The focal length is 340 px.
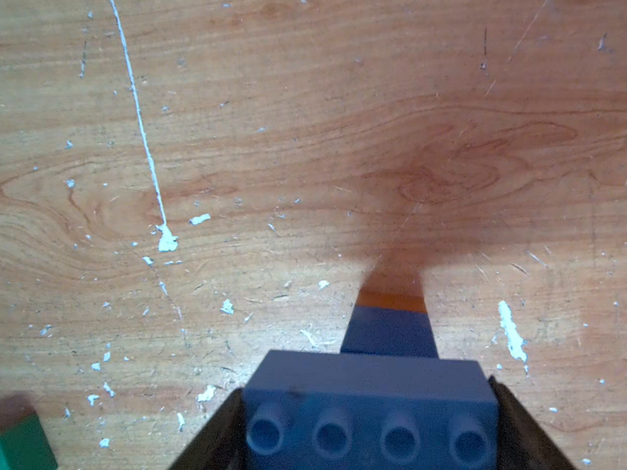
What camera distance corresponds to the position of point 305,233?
6.61 inches

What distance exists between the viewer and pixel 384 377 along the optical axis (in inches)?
3.29

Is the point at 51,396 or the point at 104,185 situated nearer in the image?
the point at 104,185

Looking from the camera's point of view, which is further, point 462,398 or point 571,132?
point 571,132

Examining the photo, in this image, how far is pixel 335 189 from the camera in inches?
6.36

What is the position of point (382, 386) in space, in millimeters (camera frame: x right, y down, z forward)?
(17, 33, 80)

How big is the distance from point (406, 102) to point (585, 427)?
0.164 metres

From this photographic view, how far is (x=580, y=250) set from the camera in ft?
0.447

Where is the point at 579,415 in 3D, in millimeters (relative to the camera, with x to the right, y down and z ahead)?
(124, 79, 146)

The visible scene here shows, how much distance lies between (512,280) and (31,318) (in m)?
0.247

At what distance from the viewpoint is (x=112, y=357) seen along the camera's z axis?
0.665ft

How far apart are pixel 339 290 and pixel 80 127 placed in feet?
0.494

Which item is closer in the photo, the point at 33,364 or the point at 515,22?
the point at 515,22

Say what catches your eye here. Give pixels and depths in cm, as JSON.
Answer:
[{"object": "wide blue lego brick", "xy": [370, 389], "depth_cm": 8.0}]

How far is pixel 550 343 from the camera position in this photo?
14.5cm

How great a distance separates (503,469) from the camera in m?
0.077

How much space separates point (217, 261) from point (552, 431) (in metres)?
0.178

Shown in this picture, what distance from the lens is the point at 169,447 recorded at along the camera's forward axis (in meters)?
0.201
